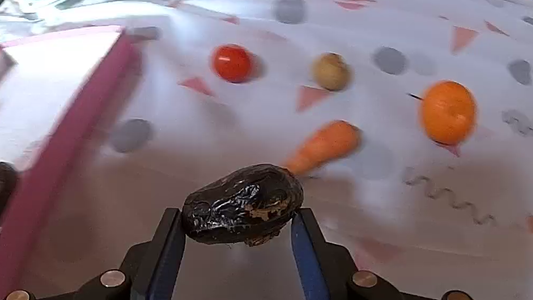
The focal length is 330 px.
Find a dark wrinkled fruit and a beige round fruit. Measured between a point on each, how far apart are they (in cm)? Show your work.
Dark wrinkled fruit: pixel (245, 203), depth ≈ 10.6 cm
Beige round fruit: pixel (330, 71), depth ≈ 22.2 cm
Offset in the image plane ≈ 9.1 cm
Depth offset = 22.2 − 10.6 = 11.6 cm
Total distance = √(offset in the image plane² + depth offset²) = √(9.1² + 11.6²) = 14.7 cm
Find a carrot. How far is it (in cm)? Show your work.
Position in the image: (324, 148)
Edges: (314, 131), (329, 162)
Span in pixels = √((329 − 314)² + (162 − 131)²) = 34 px
True span ≈ 2.0 cm
Depth = focal length × true span ÷ span in pixels = 330 × 2.0 ÷ 34 = 19.4 cm
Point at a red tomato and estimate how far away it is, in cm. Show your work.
Position in the image: (231, 62)
Edges: (211, 64), (254, 64)
Span in pixels = 254 − 211 = 43 px
True span ≈ 3.2 cm
Depth = focal length × true span ÷ span in pixels = 330 × 3.2 ÷ 43 = 24.6 cm
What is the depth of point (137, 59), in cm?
26.9
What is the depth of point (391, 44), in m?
0.26
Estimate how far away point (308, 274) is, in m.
0.09
